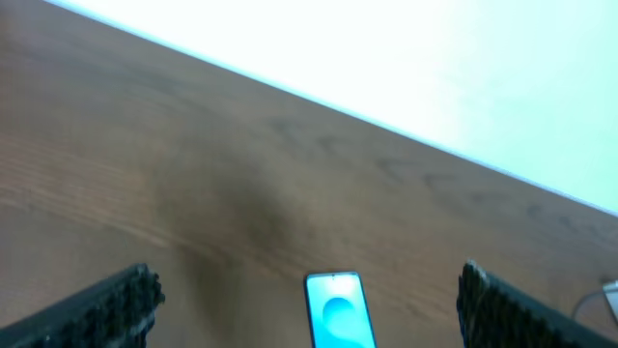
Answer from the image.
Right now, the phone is 11.8 inches from the gripper tips.
